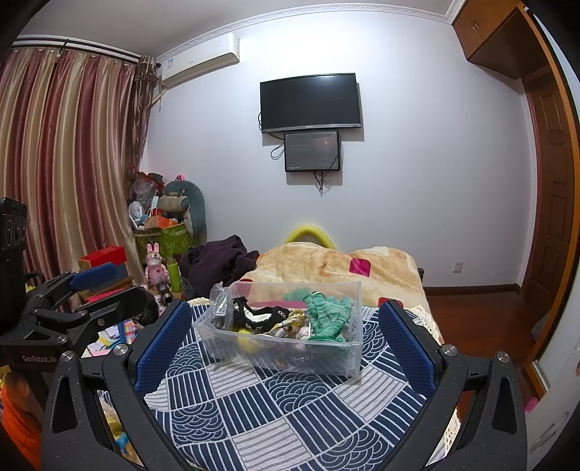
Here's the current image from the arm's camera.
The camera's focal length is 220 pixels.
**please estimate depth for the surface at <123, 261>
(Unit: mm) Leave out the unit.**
1052

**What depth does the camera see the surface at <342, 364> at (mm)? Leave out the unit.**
260

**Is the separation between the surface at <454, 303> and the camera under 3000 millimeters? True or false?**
true

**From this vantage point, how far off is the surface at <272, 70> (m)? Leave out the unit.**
1.427

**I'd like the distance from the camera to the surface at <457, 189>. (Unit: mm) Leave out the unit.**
1288

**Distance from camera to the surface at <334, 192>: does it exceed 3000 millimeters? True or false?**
false

